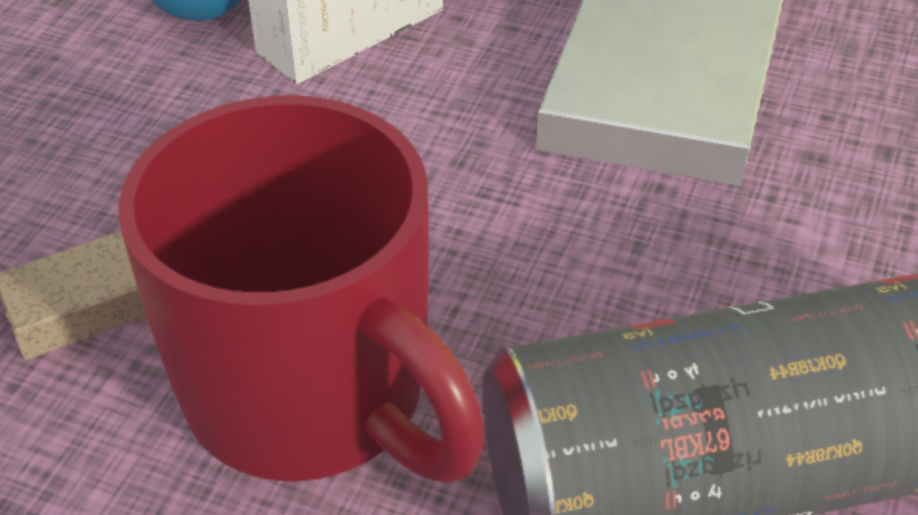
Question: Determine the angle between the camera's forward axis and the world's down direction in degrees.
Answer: 45

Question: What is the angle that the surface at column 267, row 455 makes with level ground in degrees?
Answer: 85

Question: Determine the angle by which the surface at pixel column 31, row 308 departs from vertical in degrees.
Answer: 90

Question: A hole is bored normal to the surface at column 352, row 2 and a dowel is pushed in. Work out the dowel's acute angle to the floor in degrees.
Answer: 0

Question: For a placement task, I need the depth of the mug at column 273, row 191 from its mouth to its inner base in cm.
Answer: 7

